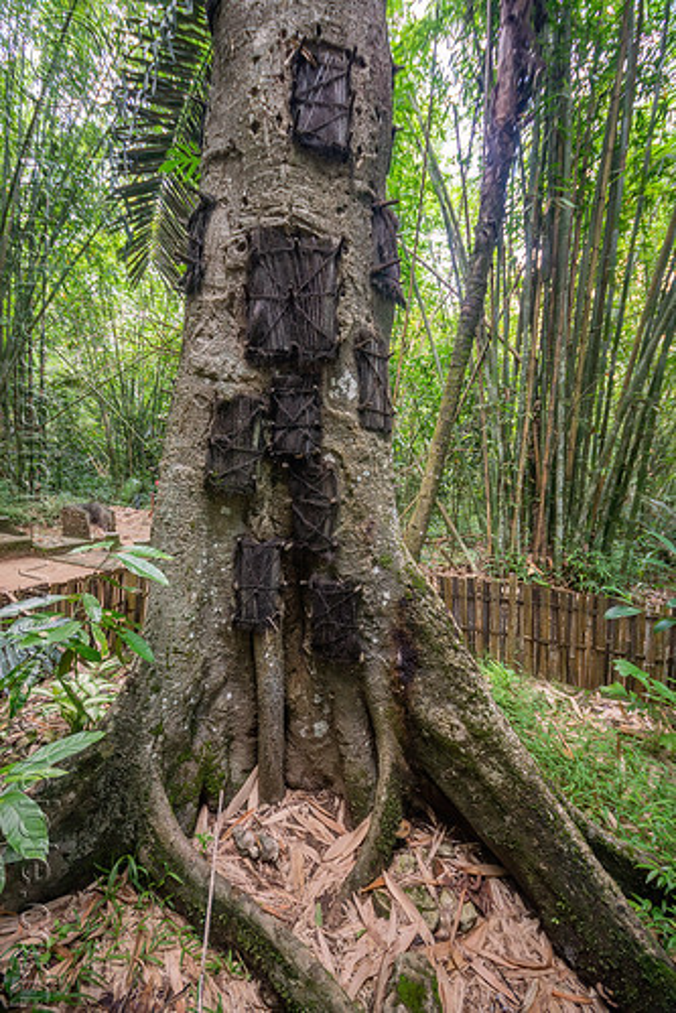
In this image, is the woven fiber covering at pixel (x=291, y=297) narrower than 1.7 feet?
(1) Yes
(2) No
(1)
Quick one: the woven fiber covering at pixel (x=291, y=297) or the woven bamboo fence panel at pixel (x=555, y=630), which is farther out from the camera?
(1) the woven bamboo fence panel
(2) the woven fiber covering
(1)
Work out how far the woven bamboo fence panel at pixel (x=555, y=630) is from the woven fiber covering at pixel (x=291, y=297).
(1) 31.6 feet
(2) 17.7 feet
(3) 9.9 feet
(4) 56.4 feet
(3)
